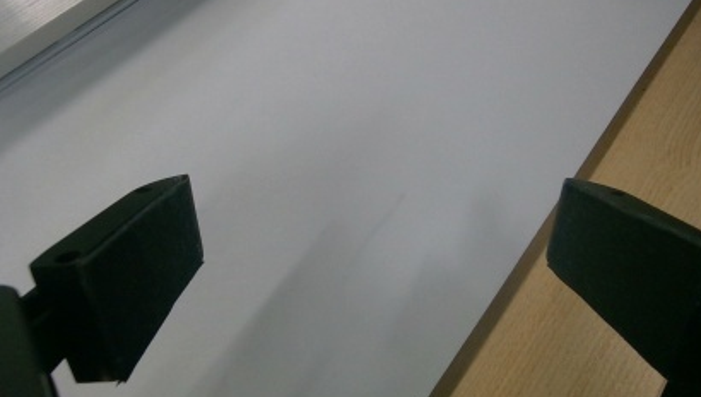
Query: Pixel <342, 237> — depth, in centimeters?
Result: 13 centimeters
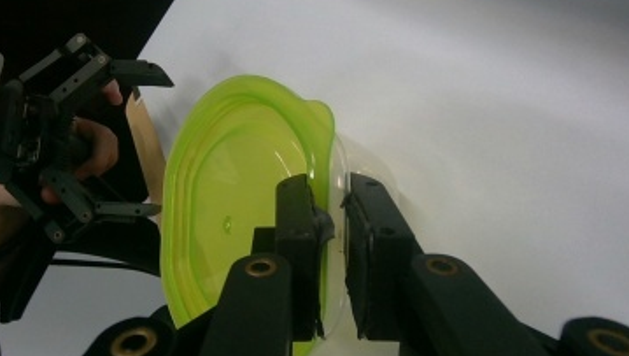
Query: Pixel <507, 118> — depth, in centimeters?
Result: 16 centimeters
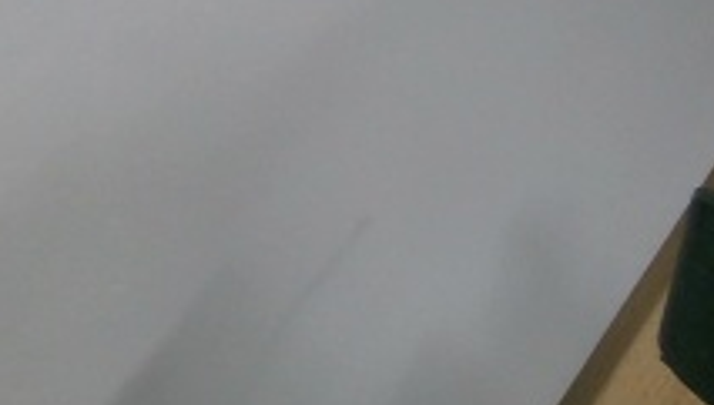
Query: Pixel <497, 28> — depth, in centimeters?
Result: 16 centimeters
